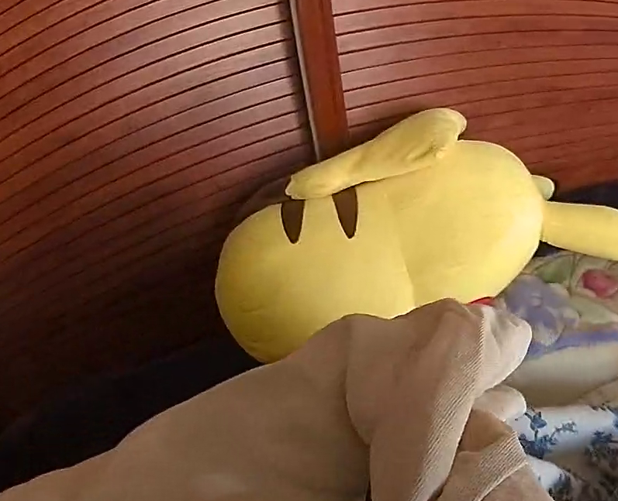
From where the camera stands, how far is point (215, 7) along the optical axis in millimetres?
477

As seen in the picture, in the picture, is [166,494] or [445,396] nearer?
[445,396]

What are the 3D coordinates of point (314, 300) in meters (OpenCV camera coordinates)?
(0.005, 0.045, 0.436)

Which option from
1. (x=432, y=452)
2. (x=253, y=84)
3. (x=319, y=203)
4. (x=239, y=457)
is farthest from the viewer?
(x=253, y=84)

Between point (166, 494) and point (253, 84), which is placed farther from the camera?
point (253, 84)

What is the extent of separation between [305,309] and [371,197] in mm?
120

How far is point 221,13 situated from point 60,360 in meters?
0.513

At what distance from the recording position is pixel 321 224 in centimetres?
44.6

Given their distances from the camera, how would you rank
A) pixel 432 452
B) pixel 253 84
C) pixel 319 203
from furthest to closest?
pixel 253 84, pixel 319 203, pixel 432 452

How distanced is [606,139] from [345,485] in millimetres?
754

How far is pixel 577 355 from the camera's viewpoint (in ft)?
1.359

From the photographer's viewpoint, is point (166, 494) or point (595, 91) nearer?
point (166, 494)

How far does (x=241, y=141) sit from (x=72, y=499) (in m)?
0.466

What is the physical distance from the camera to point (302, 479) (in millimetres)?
133

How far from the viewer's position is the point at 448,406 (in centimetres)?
8.8

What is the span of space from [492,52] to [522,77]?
0.063m

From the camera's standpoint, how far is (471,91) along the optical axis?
0.573 m

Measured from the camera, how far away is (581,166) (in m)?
0.676

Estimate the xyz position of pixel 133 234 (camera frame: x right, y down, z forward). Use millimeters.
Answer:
(-227, -30, 590)

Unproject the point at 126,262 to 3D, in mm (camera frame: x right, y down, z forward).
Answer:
(-245, 6, 606)

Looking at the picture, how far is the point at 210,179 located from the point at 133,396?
28.3 centimetres

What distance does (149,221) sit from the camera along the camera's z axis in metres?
0.588

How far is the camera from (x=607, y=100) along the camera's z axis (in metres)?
0.621
